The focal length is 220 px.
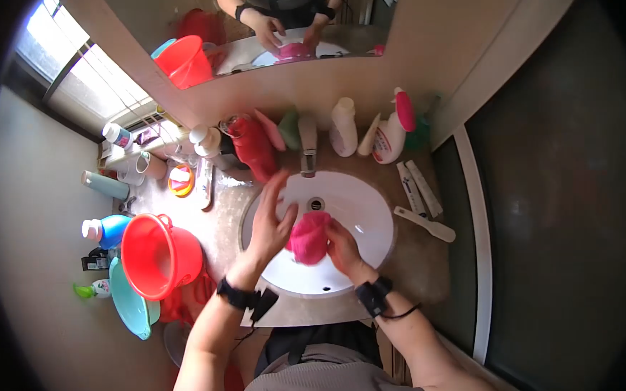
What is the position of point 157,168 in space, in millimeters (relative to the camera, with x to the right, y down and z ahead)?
(-560, -95, 647)

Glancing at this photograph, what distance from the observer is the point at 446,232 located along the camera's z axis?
0.52 meters

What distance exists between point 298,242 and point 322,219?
77 millimetres

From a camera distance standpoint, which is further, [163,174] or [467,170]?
[163,174]

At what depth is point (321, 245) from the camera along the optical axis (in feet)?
1.60

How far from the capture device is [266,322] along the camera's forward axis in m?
0.53

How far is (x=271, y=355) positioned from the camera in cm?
46.7

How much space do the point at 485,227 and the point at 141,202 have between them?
104.9cm

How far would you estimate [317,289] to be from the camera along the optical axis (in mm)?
592

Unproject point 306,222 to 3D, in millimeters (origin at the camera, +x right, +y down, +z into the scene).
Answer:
(-14, 60, 485)

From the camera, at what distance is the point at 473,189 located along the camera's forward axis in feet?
1.40

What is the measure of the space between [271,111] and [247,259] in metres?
0.33

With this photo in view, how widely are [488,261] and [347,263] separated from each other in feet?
1.10

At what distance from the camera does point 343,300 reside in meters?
0.52

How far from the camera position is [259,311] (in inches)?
13.92

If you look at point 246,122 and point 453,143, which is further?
point 453,143

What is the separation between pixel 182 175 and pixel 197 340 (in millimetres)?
501

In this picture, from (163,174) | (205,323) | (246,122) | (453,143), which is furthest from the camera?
(163,174)

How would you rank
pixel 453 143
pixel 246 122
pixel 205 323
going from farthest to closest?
pixel 453 143, pixel 246 122, pixel 205 323

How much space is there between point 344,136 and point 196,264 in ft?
1.70

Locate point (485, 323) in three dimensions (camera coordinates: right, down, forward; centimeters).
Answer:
(41.6, 31.6, 34.6)

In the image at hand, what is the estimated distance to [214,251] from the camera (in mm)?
586
